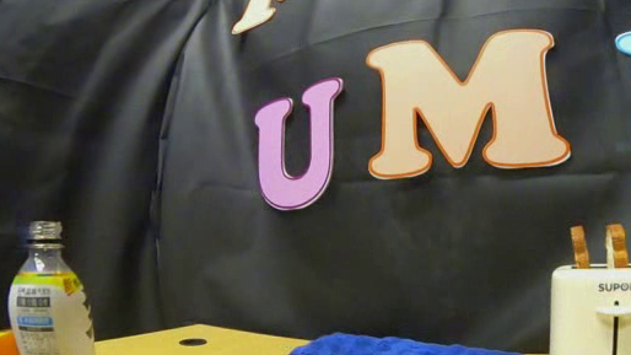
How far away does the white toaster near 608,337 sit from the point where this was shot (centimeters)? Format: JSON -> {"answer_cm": 25.5}
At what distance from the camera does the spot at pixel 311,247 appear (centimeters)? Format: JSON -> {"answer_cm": 82.3}
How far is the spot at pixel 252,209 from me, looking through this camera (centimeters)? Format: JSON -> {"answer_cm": 93.6}
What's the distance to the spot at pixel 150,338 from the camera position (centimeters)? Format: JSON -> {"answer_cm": 78.4}
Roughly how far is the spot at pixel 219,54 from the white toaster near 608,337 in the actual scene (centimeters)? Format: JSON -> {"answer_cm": 124.0}
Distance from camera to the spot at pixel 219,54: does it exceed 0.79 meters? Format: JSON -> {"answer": true}
